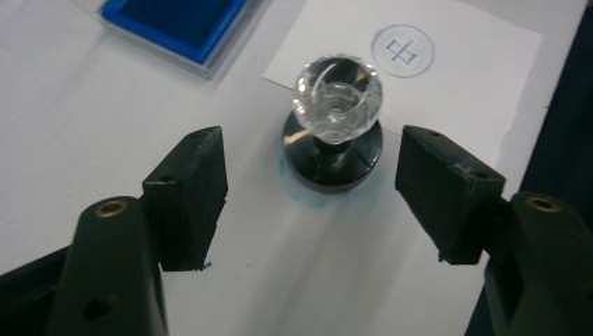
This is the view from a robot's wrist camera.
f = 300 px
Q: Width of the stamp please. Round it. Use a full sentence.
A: The true width of the stamp is 0.04 m.
